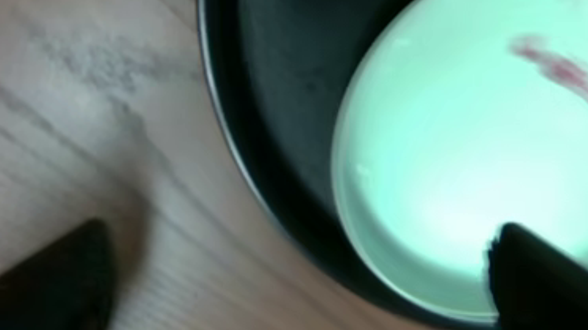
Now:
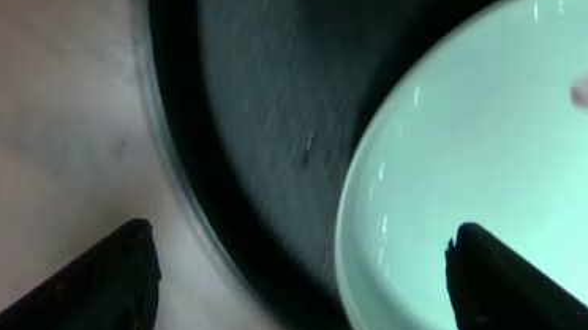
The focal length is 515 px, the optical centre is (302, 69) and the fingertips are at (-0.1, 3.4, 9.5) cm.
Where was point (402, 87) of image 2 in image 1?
[388, 38]
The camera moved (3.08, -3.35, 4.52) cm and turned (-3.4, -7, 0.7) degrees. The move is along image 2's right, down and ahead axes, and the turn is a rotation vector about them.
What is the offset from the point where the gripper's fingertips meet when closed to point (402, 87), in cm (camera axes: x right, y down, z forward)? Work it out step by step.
Same point in image 1: (388, 38)
Lens distortion: small
Without the rotation = (388, 38) rotated by (3.4, 7, -0.7) degrees = (454, 4)
Parallax in y = 4 - 87 = -83 px
Pixels from centre = 4 - 69 = -65 px
Depth = (focal length * move down - pixels from centre * move ahead) / parallax = (515 * (-3.35) - (-65) * 4.52) / (-83) = (-1725.25 - (-293.8)) / (-83) = -1431.45 / (-83) = 17.2 cm
Right of the camera = (x - centre x) * depth / focal length = (402 - 302) * 17.2 / 515 = 3.3 cm
Down from the camera = (y - centre y) * depth / focal length = (87 - 69) * 17.2 / 515 = 0.6 cm
Offset = (right, down, depth) - fingertips = (3.3, 0.6, 17.2) - (-0.1, 3.4, 9.5) = (3.4, -2.8, 7.7) cm
Between the fingers? no
